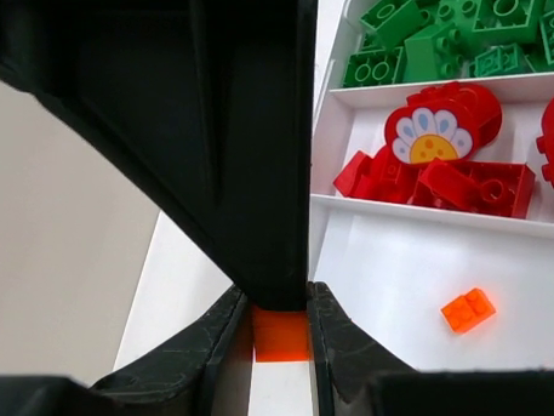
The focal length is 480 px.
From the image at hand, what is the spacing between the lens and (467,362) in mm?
264

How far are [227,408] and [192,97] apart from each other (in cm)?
6.9

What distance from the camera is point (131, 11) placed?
0.343 feet

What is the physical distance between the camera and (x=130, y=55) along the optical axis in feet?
0.352

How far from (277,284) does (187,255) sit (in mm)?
400

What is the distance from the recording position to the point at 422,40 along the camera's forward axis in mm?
295

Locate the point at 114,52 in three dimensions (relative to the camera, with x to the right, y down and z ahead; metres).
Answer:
(-0.035, -0.034, 0.108)

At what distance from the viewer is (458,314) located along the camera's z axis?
0.870 feet

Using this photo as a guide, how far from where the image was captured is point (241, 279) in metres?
0.120

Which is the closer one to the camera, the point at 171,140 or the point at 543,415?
the point at 543,415

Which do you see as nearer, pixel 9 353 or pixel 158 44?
pixel 158 44

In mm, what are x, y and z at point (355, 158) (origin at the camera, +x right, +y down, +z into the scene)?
(58, -36, 346)

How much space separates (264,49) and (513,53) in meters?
0.229

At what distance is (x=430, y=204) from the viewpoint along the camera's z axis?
29.2 centimetres

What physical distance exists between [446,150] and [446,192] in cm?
3.0

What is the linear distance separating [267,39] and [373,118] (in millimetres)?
271

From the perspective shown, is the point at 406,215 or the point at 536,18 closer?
the point at 536,18

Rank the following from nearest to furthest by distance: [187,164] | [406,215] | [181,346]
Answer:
[181,346], [187,164], [406,215]

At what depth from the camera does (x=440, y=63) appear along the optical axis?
29.9cm

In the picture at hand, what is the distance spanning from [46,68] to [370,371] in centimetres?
9.0

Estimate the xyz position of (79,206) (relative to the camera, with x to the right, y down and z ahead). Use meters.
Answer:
(-0.209, -0.001, 0.512)

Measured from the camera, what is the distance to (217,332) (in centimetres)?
10.0

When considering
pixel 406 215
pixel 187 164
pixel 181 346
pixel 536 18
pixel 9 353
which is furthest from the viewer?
pixel 9 353
